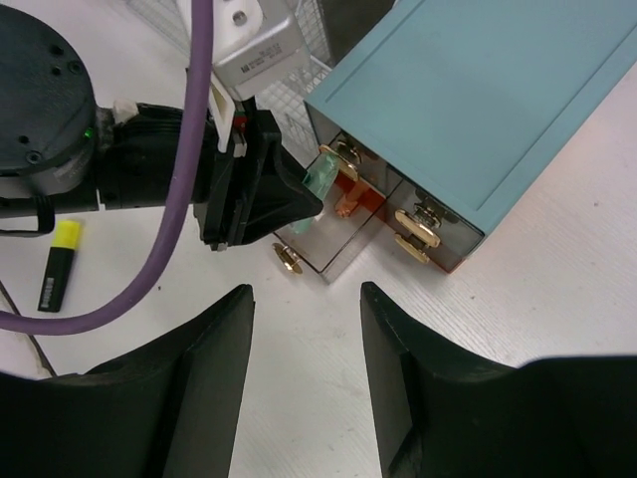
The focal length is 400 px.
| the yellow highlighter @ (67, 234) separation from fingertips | 41.7 cm |
